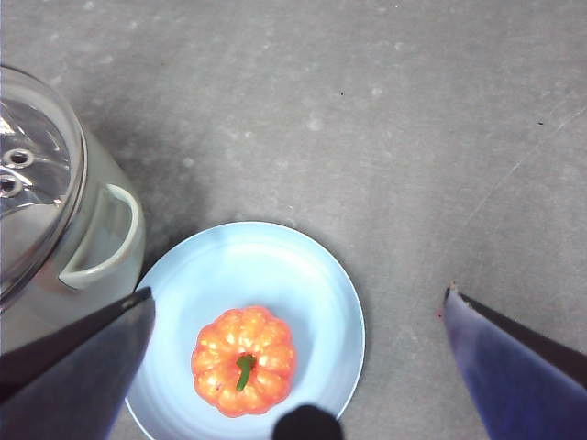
Input: What distance is the spot at column 418, row 425 from the camera at?
A: 17.9cm
B: 112.0cm
C: 32.9cm
D: 60.7cm
Output: C
Input: Camera distance of the ribbed orange pumpkin at column 245, row 360?
A: 29.5cm
B: 45.3cm
Output: A
Input: Which of the spot at column 179, row 361 and the spot at column 152, row 30 is at the front, depth-wise?
A: the spot at column 152, row 30
B: the spot at column 179, row 361
Output: B
Input: Judging from the image, how far is the matte blue plate at column 303, row 276 from the ribbed orange pumpkin at column 245, row 360?
A: 10.6cm
B: 6.7cm
Output: A
Input: For this image, determine the depth of the matte blue plate at column 303, row 276.
A: 18.1cm
B: 168.7cm
C: 80.1cm
D: 38.0cm
Output: D
